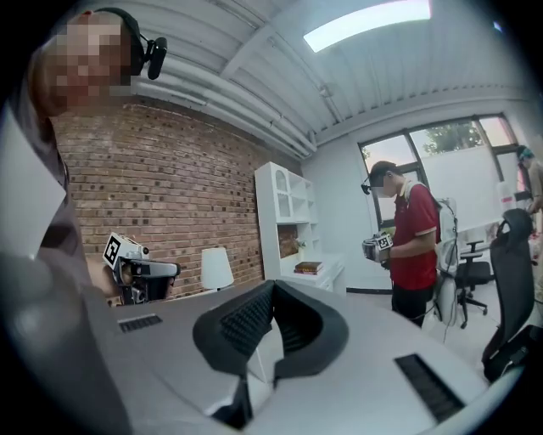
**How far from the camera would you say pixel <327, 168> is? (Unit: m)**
2.127 m

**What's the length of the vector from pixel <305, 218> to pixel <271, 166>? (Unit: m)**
0.810 m

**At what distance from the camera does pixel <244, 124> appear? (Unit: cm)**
135.2 cm

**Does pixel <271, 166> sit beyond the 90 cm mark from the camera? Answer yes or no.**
yes

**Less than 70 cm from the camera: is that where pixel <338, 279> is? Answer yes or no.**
no

